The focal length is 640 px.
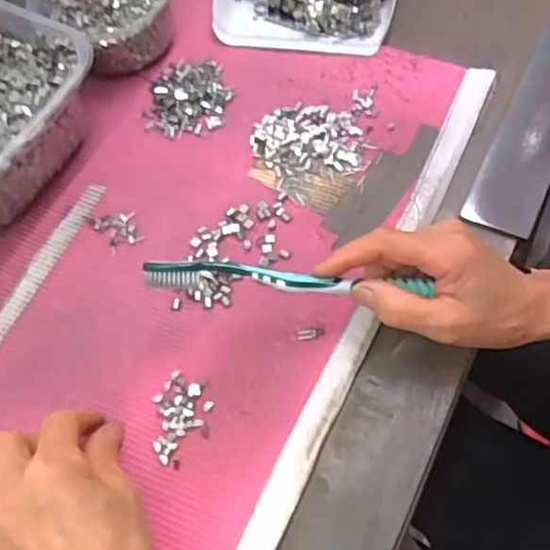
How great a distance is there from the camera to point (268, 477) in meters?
0.381

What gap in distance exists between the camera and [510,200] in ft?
1.432

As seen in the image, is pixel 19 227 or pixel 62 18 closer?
pixel 19 227

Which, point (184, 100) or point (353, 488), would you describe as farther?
point (184, 100)

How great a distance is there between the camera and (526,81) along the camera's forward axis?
47.9 centimetres

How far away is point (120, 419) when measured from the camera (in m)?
0.408

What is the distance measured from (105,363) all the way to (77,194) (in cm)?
13.9

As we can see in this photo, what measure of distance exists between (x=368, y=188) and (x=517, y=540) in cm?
34.4

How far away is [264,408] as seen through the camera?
399mm

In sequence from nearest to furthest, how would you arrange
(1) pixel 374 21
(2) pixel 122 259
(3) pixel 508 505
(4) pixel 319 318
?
(4) pixel 319 318 < (2) pixel 122 259 < (1) pixel 374 21 < (3) pixel 508 505

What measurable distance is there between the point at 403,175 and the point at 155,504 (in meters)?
0.268

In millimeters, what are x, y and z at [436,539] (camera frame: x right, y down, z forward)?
(150, 240, 597)

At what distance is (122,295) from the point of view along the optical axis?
44.7cm

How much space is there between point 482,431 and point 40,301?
427mm

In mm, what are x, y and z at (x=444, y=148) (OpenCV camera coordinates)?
(125, -94, 456)

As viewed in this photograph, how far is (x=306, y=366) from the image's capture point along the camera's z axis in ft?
1.336

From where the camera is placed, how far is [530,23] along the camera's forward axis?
1.652 feet

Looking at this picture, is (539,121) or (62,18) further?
(62,18)

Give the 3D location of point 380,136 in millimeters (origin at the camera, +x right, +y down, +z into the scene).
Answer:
(79, -104, 468)

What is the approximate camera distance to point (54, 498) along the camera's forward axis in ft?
1.040

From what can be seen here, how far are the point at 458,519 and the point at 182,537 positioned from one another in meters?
0.323

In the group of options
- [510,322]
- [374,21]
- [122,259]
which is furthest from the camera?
[374,21]

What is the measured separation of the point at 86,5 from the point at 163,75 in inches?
3.77
